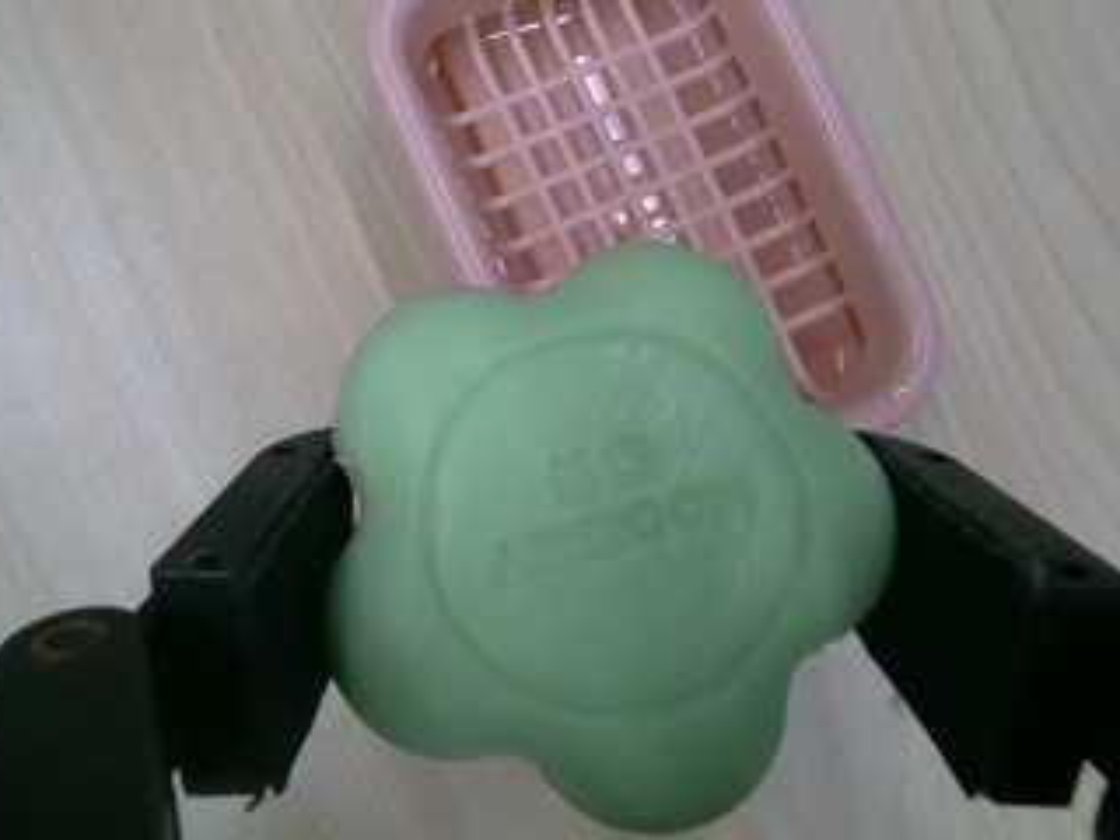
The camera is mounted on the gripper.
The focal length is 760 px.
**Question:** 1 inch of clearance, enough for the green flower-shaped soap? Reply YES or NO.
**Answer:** NO

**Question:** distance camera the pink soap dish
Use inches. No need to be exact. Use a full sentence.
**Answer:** The pink soap dish appears at a camera distance of 6 inches.

